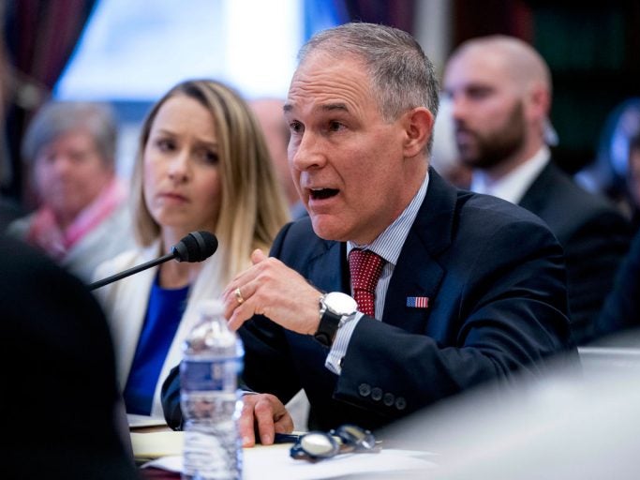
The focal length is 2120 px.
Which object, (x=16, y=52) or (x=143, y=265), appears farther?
(x=16, y=52)

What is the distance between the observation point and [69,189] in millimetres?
10770

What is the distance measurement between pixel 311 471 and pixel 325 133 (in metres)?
1.56

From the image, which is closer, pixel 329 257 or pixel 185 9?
pixel 329 257

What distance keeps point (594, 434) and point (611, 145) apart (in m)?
10.4

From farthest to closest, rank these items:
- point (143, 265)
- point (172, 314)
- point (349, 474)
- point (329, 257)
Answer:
1. point (172, 314)
2. point (329, 257)
3. point (143, 265)
4. point (349, 474)

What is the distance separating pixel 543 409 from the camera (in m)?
1.75

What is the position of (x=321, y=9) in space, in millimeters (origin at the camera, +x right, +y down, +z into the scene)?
(12, -1440, 13242)

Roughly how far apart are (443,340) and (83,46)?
810 centimetres

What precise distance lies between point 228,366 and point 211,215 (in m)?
3.15

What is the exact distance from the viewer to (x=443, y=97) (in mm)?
11002

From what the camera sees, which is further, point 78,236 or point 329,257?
point 78,236

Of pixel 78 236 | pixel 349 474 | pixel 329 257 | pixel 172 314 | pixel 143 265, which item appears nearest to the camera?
pixel 349 474

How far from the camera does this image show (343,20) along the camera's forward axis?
13094 millimetres

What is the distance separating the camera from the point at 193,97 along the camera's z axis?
246 inches

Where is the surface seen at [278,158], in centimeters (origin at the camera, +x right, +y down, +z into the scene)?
(-19, -37, 969)

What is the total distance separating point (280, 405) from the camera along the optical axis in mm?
4000

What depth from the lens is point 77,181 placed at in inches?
424

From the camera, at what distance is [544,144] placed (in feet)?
32.1

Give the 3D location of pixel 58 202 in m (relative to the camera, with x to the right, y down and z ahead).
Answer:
(-1.34, -0.19, 10.81)

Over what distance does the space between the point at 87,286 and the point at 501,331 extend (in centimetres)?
212

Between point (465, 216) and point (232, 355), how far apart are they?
1397 millimetres

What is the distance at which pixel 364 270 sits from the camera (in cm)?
445
